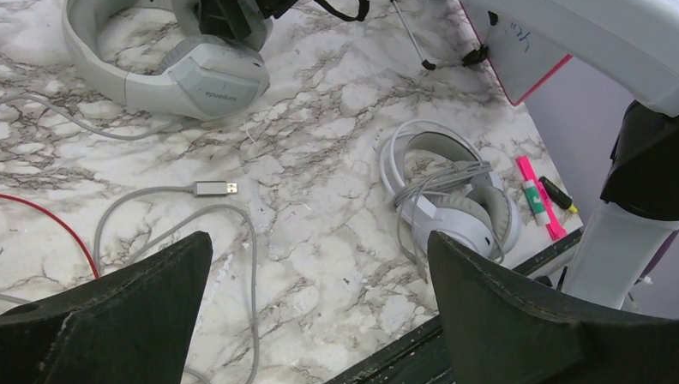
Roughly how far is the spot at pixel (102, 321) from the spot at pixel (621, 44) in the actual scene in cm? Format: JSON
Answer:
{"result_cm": 30.1}
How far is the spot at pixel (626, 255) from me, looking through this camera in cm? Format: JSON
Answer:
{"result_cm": 33.4}
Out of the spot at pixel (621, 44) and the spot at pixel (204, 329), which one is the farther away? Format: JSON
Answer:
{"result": "spot at pixel (204, 329)"}
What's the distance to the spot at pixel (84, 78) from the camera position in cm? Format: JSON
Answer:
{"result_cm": 36.9}
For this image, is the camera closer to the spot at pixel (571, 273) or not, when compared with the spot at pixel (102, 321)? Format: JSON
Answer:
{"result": false}
